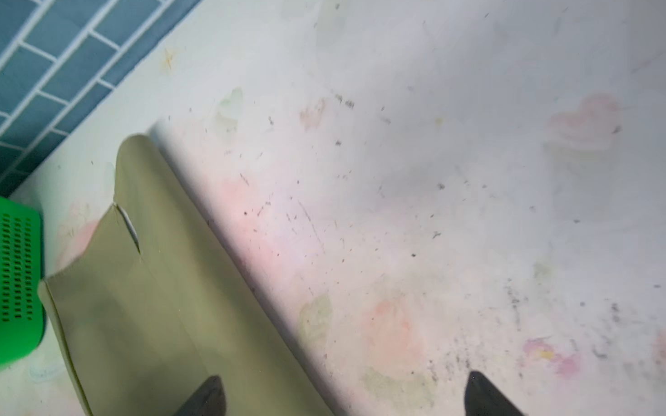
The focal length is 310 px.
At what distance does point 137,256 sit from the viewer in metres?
0.34

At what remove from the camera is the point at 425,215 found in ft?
0.71

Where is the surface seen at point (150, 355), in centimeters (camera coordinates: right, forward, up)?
(-18.2, 30.5, -13.7)

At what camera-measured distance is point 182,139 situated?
0.35 m

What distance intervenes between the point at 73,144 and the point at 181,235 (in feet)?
1.04

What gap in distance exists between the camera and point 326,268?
246 mm

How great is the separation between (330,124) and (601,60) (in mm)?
184

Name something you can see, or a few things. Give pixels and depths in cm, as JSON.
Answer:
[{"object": "skirt", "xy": [160, 307], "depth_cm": 31.2}]

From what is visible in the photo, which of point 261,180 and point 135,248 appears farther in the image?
point 135,248

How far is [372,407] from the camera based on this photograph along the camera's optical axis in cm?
21.4

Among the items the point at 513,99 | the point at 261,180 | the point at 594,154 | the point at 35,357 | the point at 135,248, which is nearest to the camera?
the point at 594,154

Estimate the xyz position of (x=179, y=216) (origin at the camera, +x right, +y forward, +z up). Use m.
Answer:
(-0.143, 0.286, -0.007)

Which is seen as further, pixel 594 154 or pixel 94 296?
pixel 94 296

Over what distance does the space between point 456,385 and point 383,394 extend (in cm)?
4.9

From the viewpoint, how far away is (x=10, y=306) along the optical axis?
37.7 cm

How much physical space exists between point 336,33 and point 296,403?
0.28 metres

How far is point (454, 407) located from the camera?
0.19m

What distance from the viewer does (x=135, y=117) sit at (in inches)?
15.57
